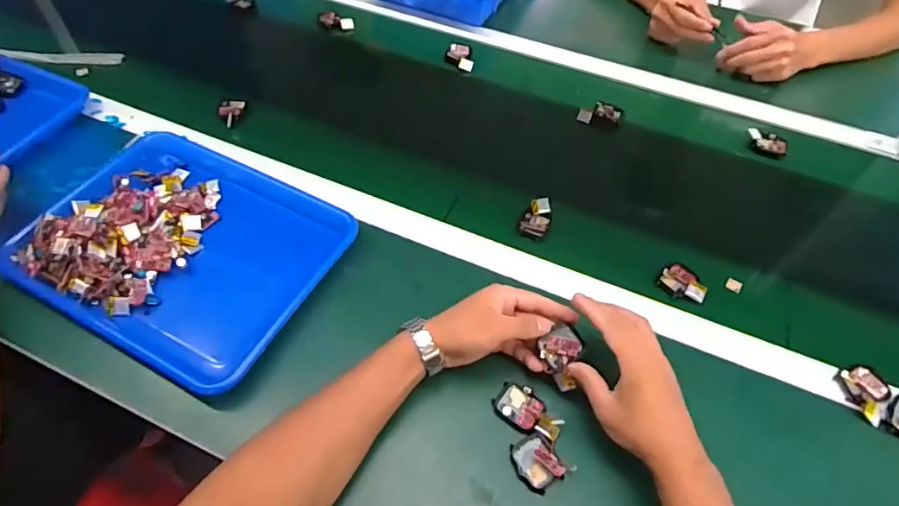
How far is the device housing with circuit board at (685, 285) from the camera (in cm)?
59.5
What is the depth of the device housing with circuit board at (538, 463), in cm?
47.0
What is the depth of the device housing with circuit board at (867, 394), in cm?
51.5
